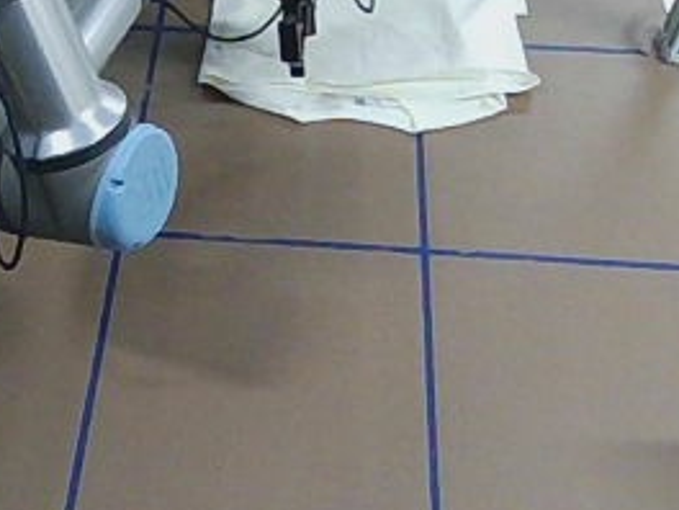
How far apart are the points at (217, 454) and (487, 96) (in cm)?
67.3
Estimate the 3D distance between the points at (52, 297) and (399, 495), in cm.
48.6
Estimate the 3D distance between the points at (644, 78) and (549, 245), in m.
0.364
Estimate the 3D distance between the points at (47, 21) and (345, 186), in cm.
62.5
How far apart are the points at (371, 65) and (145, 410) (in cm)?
64.5
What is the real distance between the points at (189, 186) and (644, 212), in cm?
61.3
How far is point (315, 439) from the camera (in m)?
1.082
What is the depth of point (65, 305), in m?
1.185
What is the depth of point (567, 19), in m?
1.496
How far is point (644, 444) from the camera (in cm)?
108.0
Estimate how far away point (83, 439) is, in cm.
108.3
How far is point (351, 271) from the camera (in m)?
1.217
